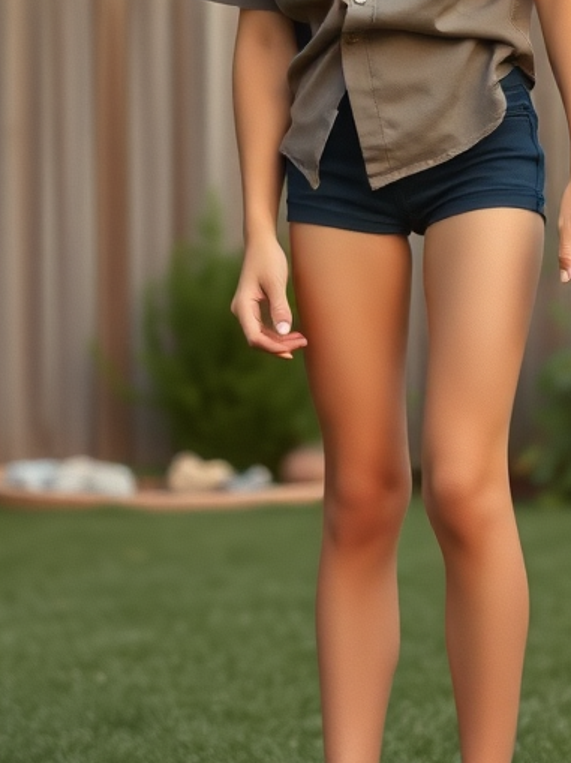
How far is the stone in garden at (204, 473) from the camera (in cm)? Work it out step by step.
Edge pixels: (167, 470), (235, 472)
Physical size ≈ 22.7 cm
Apparent size = sqrt((235 - 167)^2 + (472 - 470)^2) = 68 px
Focal length ≈ 1920 px
Distance = focal length * physical size / apparent size = 1920 * 22.7 / 68 = 640.9 cm
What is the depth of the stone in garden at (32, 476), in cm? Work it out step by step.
Edge pixels: (5, 473), (58, 473)
Physical size ≈ 18.0 cm
Apparent size = 58 - 5 = 53 px
Distance = focal length * physical size / apparent size = 1920 * 18.0 / 53 = 652.1 cm
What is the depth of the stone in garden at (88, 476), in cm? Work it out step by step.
Edge pixels: (55, 473), (136, 480)
Physical size ≈ 27.3 cm
Apparent size = sqrt((136 - 55)^2 + (480 - 473)^2) = 81 px
Distance = focal length * physical size / apparent size = 1920 * 27.3 / 81 = 647.1 cm
